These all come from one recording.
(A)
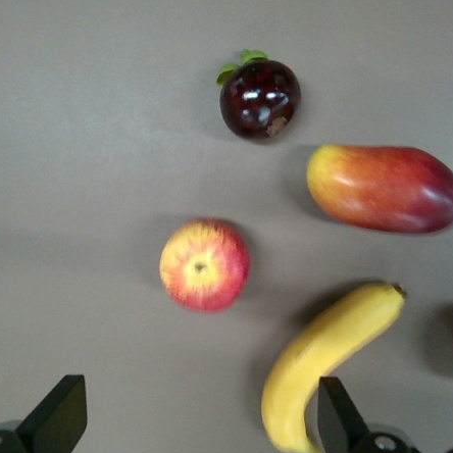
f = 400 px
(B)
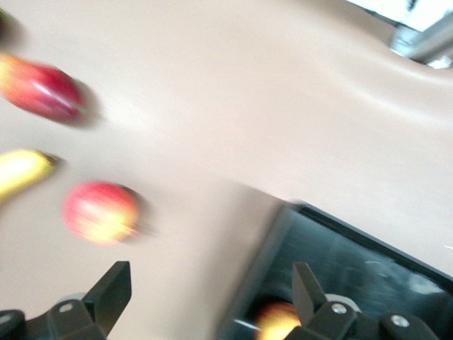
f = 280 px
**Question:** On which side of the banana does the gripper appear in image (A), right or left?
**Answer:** left

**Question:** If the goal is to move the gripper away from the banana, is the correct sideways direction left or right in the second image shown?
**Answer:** right

